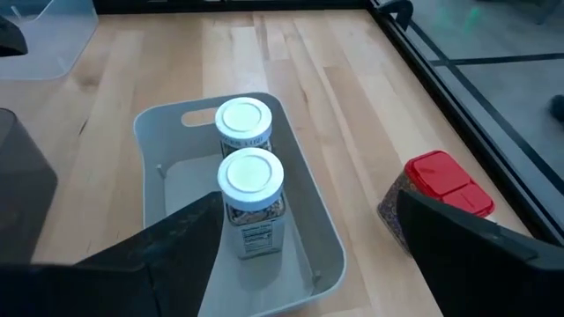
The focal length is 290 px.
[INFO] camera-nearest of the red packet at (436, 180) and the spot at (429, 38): red packet at (436, 180)
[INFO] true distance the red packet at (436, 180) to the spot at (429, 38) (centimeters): 263
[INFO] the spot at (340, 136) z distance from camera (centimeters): 37
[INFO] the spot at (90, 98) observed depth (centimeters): 39
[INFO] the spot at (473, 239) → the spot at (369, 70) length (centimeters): 44
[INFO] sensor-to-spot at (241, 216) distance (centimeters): 20
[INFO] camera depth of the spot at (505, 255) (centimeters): 6
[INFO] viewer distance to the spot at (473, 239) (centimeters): 7
